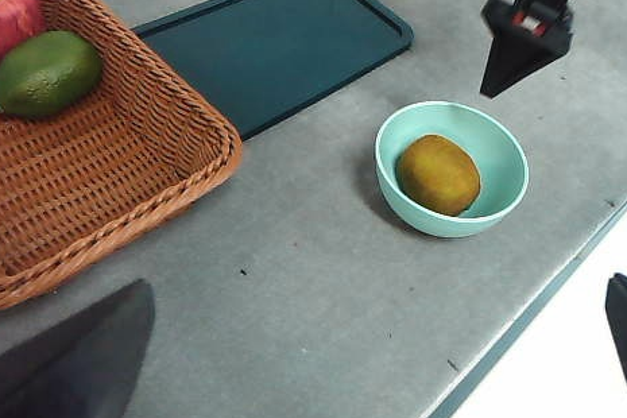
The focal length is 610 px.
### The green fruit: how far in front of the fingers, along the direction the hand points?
13.0in

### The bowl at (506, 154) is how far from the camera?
19.6in

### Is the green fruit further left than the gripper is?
Yep

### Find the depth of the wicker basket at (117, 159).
18.2in

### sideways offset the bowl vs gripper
3.9in to the right

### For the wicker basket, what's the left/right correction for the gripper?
7.9in to the left

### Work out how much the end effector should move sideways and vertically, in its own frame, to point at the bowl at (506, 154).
3.9in to the right and 4.3in down

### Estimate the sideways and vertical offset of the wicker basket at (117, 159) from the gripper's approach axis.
7.9in to the left and 3.9in down

